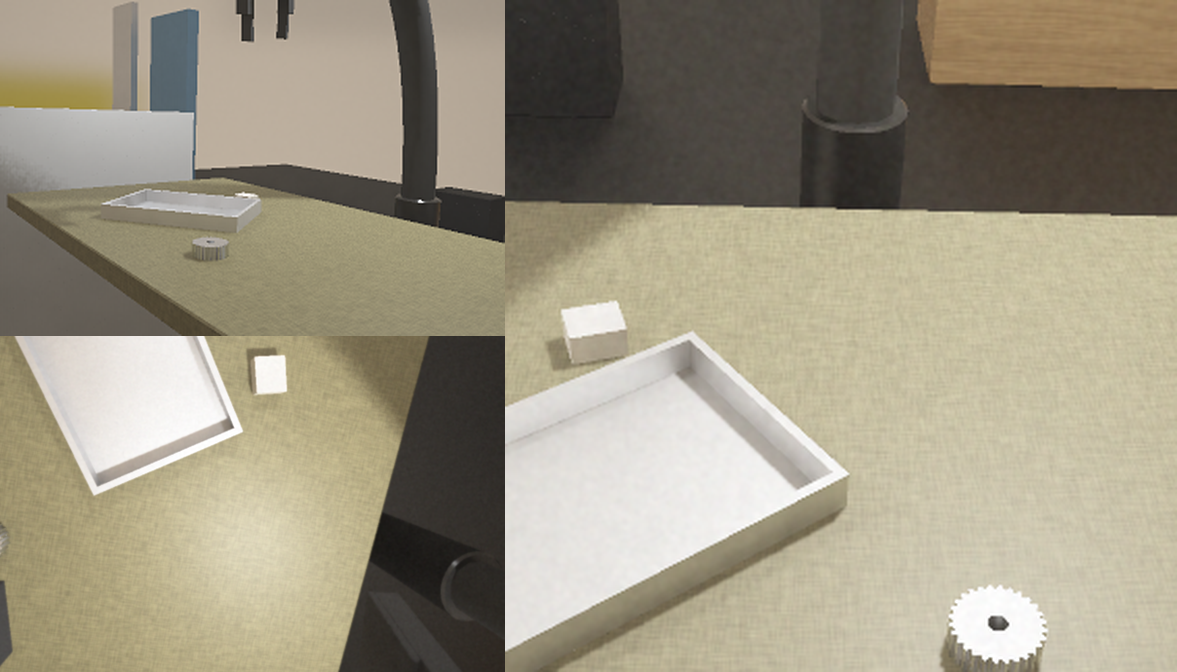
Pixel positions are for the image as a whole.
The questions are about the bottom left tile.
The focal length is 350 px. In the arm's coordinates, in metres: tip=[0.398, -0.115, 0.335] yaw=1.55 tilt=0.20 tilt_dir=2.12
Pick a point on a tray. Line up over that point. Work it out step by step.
Tray: at (112, 341)
Going straight down, the gripper lands at: (175, 472)
Gap right in the picture ≈ -0.063 m
Gap up in the picture ≈ 0.132 m
Picture right, in the arm's axes = (cos(yaw), sin(yaw)) = (cos(1.55), sin(1.55)) = (0.021, 1.000)
Picture up, in the arm's axes = (-sin(yaw), cos(yaw)) = (-1.000, 0.021)
Move = gap right × picture right + gap up × picture up = -0.063 × (0.021, 1.000) + 0.132 × (-1.000, 0.021) = (-0.133, -0.060) m
Goal = tip + move = (0.398, -0.115) + (-0.133, -0.060) = (0.265, -0.175) m
Length of the move = √((-0.133)² + (-0.060)²) = 0.146 m
Already lined up (within 0.02 m)? 0.146 ≥ 0.02, so no
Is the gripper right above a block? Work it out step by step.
Block: at (268, 375)
Going straight down, the gripper lands at: (175, 472)
Gap right in the picture ≈ 0.093 m
Gap up in the picture ≈ 0.104 m
Picture right, in the arm's axes = (cos(yaw), sin(yaw)) = (cos(1.55), sin(1.55)) = (0.021, 1.000)
Picture up, in the arm's axes = (-sin(yaw), cos(yaw)) = (-1.000, 0.021)
Move = gap right × picture right + gap up × picture up = 0.093 × (0.021, 1.000) + 0.104 × (-1.000, 0.021) = (-0.102, 0.095) m
Goal = tip + move = (0.398, -0.115) + (-0.102, 0.095) = (0.296, -0.020) m
Length of the move = √((-0.102)² + 0.095²) = 0.139 m
Lined up (within 0.02 m)? 0.139 ≥ 0.02, so no
